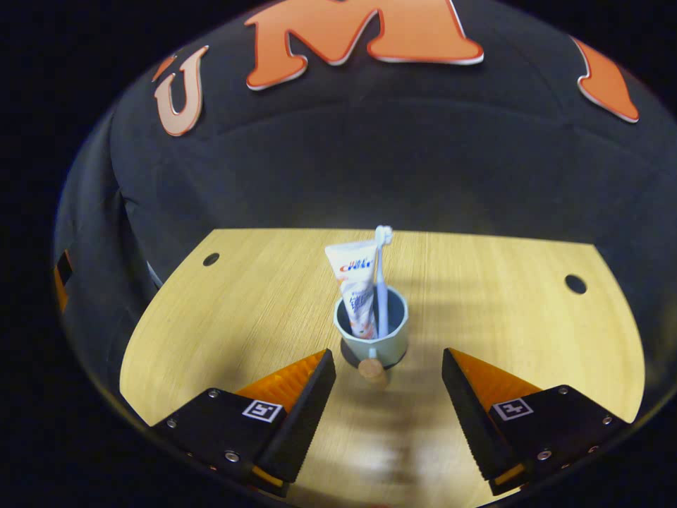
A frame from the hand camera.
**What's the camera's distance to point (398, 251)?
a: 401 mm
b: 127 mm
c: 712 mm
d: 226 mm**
a

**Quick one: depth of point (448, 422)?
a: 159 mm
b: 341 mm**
a

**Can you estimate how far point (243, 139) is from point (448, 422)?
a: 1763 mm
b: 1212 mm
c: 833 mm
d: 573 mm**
d

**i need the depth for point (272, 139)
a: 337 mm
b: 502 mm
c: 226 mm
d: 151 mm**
a

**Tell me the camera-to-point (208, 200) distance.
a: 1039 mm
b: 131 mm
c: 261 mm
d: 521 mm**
d

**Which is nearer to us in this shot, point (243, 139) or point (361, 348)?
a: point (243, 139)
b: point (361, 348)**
b

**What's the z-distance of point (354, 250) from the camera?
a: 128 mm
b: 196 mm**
b

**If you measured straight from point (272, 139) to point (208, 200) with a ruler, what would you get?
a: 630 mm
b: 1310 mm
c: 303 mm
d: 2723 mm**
c

